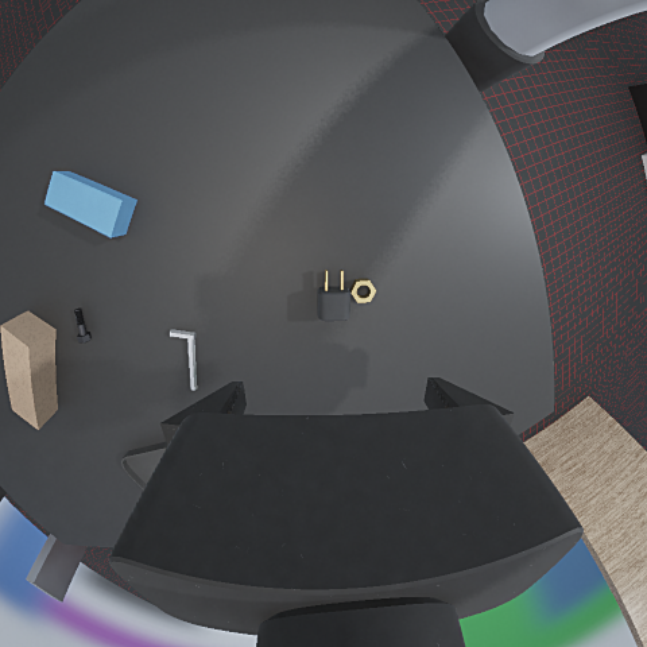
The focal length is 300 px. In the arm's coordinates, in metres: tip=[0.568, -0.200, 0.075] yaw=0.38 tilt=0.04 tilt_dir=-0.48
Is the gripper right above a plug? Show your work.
Plug: pixel (333, 301)
Spot straight below the gripper: (325, 319)
Gap right in the picture ≈ 0.005 m
Gap up in the picture ≈ 0.026 m
Picture right, in the arm's axes = (cos(yaw), sin(yaw)) = (cos(0.38), sin(0.38)) = (0.929, 0.371)
Picture up, in the arm's axes = (-sin(yaw), cos(yaw)) = (-0.371, 0.929)
Move = gap right × picture right + gap up × picture up = 0.005 × (0.929, 0.371) + 0.026 × (-0.371, 0.929) = (-0.005, 0.026) m
New position = tip + move = (0.568, -0.200) + (-0.005, 0.026) = (0.563, -0.174) m
Distance to move = √((-0.005)² + 0.026²) = 0.026 m
Lined up (within 0.02 m)? 0.026 ≥ 0.02, so no
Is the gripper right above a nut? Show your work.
Nut: pixel (367, 295)
Spot straight below the gripper: (325, 319)
Gap right in the picture ≈ 0.037 m
Gap up in the picture ≈ 0.024 m
Picture right, in the arm's axes = (cos(yaw), sin(yaw)) = (cos(0.38), sin(0.38)) = (0.929, 0.371)
Picture up, in the arm's axes = (-sin(yaw), cos(yaw)) = (-0.371, 0.929)
Move = gap right × picture right + gap up × picture up = 0.037 × (0.929, 0.371) + 0.024 × (-0.371, 0.929) = (0.025, 0.036) m
New position = tip + move = (0.568, -0.200) + (0.025, 0.036) = (0.593, -0.164) m
Distance to move = √(0.025² + 0.036²) = 0.044 m
Lined up (within 0.02 m)? 0.044 ≥ 0.02, so no
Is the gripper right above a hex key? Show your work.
Hex key: pixel (192, 353)
Spot straight below the gripper: (325, 319)
Gap right in the picture ≈ -0.132 m
Gap up in the picture ≈ -0.029 m
Picture right, in the arm's axes = (cos(yaw), sin(yaw)) = (cos(0.38), sin(0.38)) = (0.929, 0.371)
Picture up, in the arm's axes = (-sin(yaw), cos(yaw)) = (-0.371, 0.929)
Move = gap right × picture right + gap up × picture up = -0.132 × (0.929, 0.371) + (-0.029) × (-0.371, 0.929) = (-0.112, -0.076) m
New position = tip + move = (0.568, -0.200) + (-0.112, -0.076) = (0.456, -0.276) m
Distance to move = √((-0.112)² + (-0.076)²) = 0.135 m
Lined up (within 0.02 m)? 0.135 ≥ 0.02, so no
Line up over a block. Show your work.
Block: pixel (90, 202)
Spot straight below the gripper: (325, 319)
Gap right in the picture ≈ -0.207 m
Gap up in the picture ≈ 0.130 m
Picture right, in the arm's axes = (cos(yaw), sin(yaw)) = (cos(0.38), sin(0.38)) = (0.929, 0.371)
Picture up, in the arm's axes = (-sin(yaw), cos(yaw)) = (-0.371, 0.929)
Move = gap right × picture right + gap up × picture up = -0.207 × (0.929, 0.371) + 0.130 × (-0.371, 0.929) = (-0.241, 0.044) m
New position = tip + move = (0.568, -0.200) + (-0.241, 0.044) = (0.327, -0.156) m
Distance to move = √((-0.241)² + 0.044²) = 0.245 m
Lined up before the move (within 0.02 m)? 0.245 ≥ 0.02, so no
